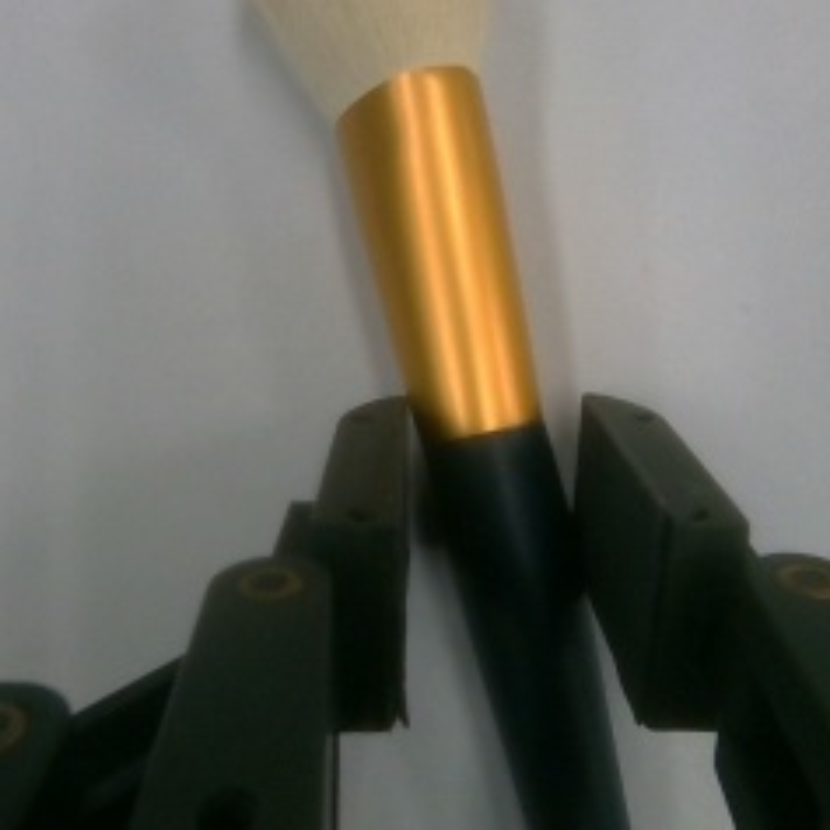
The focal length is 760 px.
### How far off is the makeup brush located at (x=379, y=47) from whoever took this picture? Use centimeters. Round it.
8

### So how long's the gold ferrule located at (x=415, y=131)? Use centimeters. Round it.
4

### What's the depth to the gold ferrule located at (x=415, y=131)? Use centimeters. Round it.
8

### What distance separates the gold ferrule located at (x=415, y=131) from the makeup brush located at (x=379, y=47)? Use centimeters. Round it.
1

